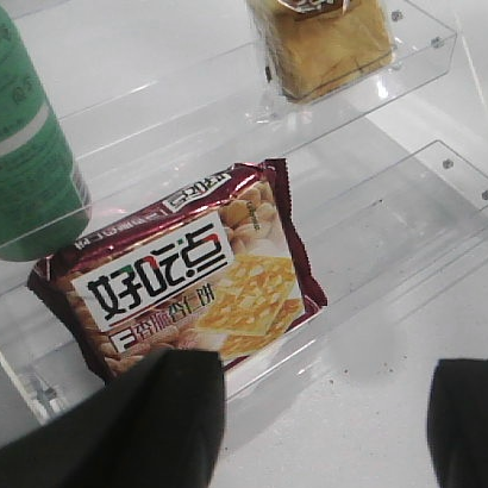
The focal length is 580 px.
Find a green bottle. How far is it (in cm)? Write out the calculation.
Pixel: (17, 187)
Opposite edges: (19, 36), (19, 260)
Apparent size = 260 - 36 = 224 px
True size ~ 10.9 cm
Distance = focal length * true size / apparent size = 580 * 10.9 / 224 = 28.2 cm
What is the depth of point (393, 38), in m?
0.39
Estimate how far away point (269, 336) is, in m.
0.38
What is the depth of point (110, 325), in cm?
30.1
